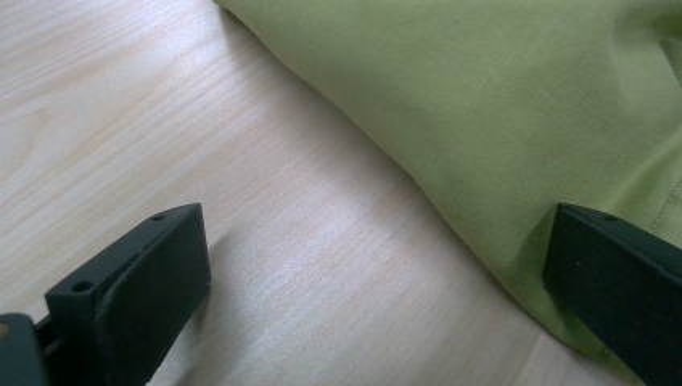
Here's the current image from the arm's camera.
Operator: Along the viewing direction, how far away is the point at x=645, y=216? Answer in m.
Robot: It's about 0.089 m away.
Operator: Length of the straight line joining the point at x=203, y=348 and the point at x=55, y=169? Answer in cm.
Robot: roughly 7.6 cm
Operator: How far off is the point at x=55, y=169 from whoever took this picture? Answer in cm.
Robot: The point at x=55, y=169 sits about 11.1 cm away.
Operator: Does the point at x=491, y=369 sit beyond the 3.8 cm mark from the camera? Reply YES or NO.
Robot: YES
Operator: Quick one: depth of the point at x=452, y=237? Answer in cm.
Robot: Maybe 10.4 cm.
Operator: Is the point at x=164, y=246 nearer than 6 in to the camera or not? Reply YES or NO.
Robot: YES
